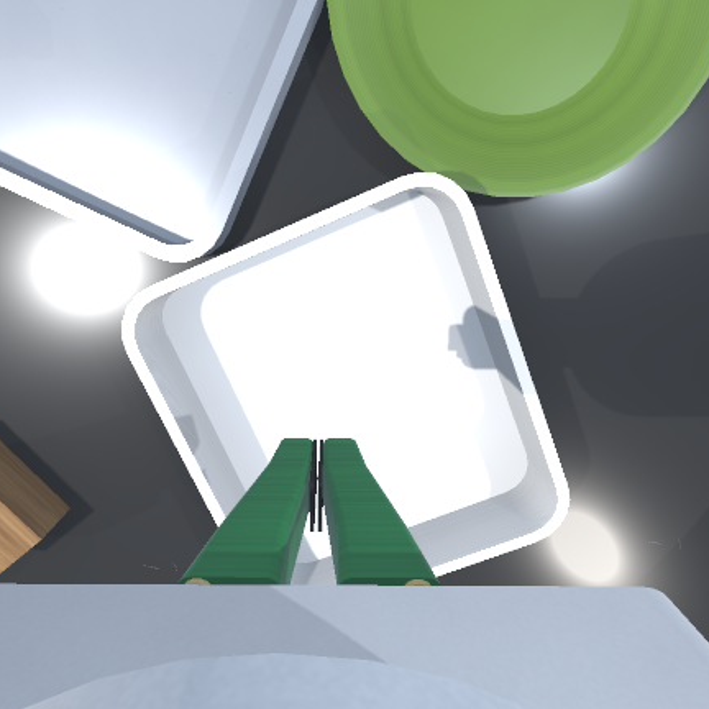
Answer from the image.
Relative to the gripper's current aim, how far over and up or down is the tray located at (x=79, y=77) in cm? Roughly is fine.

11 centimetres left / 13 centimetres up

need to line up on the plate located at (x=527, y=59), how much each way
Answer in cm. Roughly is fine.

9 centimetres right / 14 centimetres up

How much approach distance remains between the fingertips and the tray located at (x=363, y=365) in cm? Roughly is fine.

12 centimetres

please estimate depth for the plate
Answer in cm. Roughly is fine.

23 centimetres

